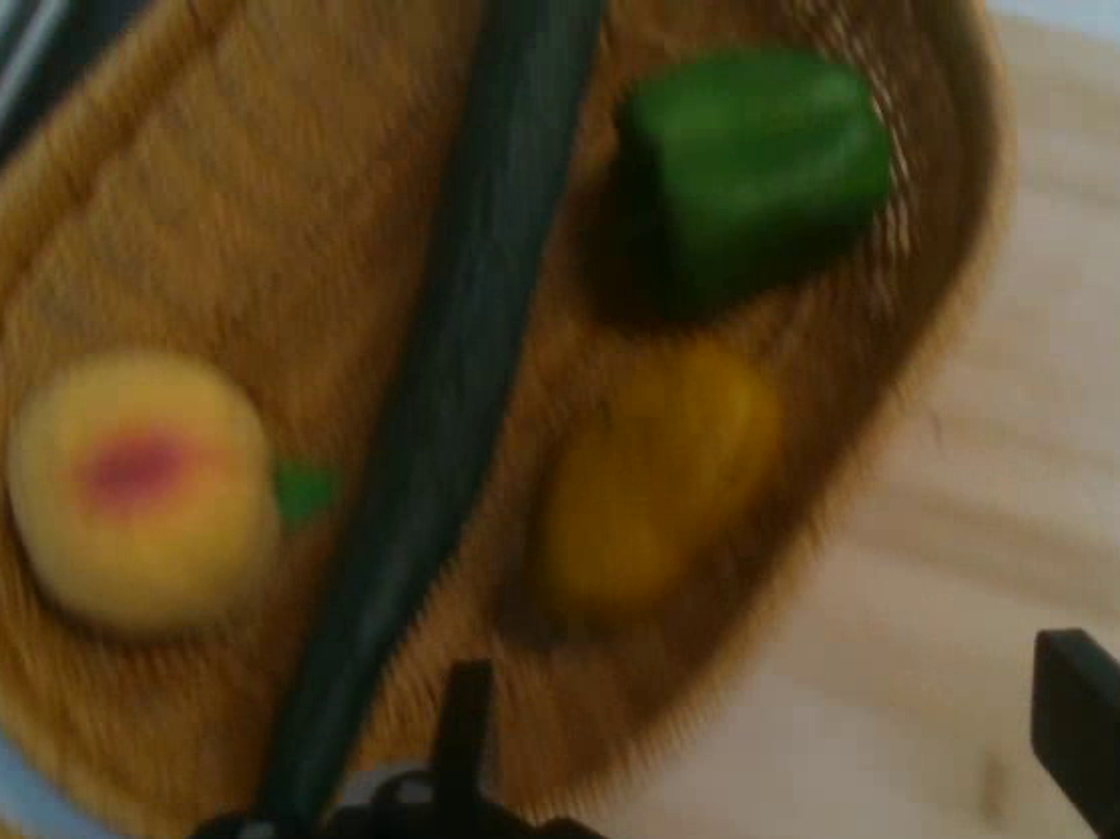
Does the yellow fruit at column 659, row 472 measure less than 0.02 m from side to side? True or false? false
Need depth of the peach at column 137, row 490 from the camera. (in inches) 13.8 in
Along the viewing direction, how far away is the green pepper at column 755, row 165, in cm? 36.8 cm
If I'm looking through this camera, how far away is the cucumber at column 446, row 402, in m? 0.362 m
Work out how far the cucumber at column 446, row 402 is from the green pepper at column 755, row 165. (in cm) 11.8 cm
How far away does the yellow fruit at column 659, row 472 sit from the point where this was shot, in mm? 341 mm
